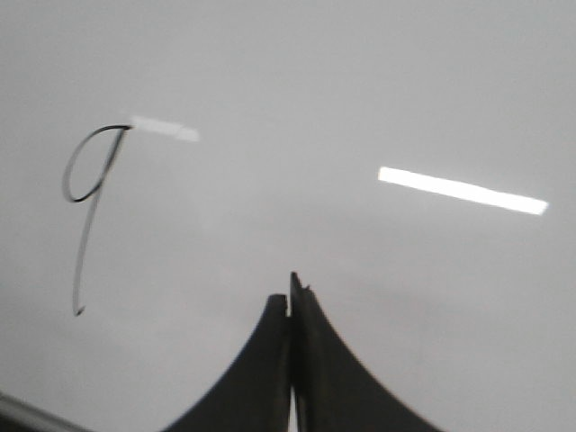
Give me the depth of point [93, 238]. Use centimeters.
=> 40.1 centimetres.
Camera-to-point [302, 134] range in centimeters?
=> 34.2 centimetres.
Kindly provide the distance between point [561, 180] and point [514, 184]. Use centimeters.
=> 2.8 centimetres.
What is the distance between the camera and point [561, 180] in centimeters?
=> 29.6 centimetres.
